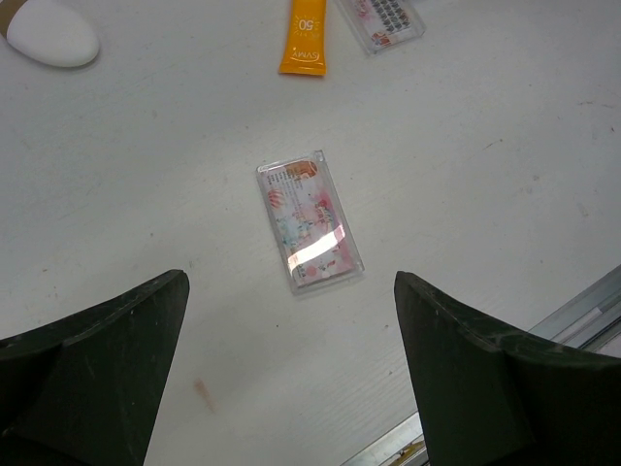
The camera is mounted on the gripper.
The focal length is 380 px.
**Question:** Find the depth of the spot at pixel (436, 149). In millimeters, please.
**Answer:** 364 millimeters

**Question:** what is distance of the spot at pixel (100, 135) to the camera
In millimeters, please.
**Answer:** 357 millimeters

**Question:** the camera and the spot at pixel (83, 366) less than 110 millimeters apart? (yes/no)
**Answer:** Yes

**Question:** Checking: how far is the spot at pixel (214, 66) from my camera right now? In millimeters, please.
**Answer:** 378 millimeters

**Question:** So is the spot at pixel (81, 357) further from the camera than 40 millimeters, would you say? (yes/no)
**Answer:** Yes

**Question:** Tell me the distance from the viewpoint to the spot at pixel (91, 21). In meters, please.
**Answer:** 0.385 meters

